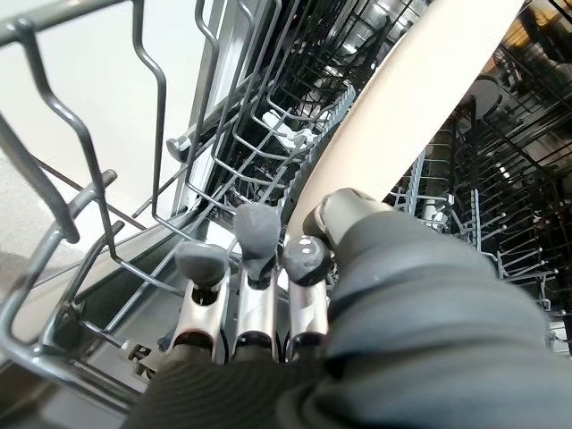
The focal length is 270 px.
The real-world distance between pixel (63,223) and pixel (46,216) is approximately 23.8 inches.
The distance from the camera to pixel (21,394) comes out to 5.9 inches.
Looking at pixel (46,216) and pixel (63,223), the one further back is pixel (46,216).
Pixel (486,104) lies at roughly 15.7 inches from the camera.
The image puts pixel (15,268) at a depth of 19.7 inches.
